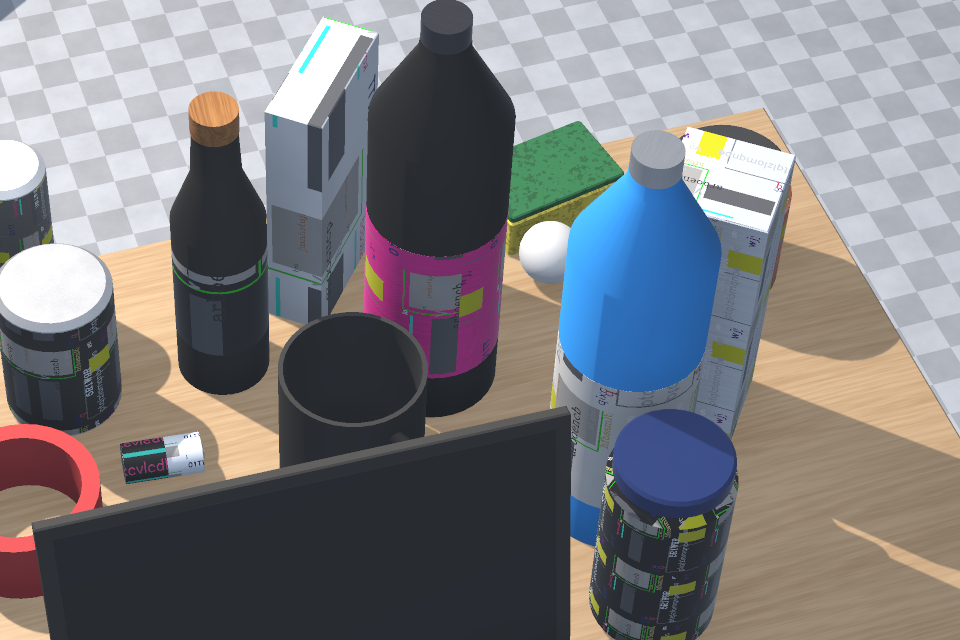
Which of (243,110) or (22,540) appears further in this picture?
(243,110)

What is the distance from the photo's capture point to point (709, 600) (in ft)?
5.151

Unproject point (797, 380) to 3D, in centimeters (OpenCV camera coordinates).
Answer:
(21.1, 4.0, 173.9)

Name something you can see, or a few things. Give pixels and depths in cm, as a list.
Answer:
- can (59, 338): 160.2 cm

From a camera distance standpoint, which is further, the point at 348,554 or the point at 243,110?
the point at 243,110

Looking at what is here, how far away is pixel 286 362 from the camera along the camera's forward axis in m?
1.595

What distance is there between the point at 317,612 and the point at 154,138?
1.481 meters

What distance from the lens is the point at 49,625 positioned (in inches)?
56.48

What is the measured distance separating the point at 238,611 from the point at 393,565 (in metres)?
0.091

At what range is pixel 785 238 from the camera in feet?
5.981

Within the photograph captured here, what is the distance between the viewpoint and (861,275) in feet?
5.917

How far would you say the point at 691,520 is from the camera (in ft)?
4.894

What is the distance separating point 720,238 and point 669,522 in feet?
0.582

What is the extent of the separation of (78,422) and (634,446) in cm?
38.1

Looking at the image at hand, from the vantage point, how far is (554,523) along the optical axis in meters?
1.508

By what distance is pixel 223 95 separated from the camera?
5.120ft

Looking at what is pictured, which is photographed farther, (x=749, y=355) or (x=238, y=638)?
(x=749, y=355)

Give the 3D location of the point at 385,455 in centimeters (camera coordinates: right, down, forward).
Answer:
(-5.2, 7.5, 143.9)
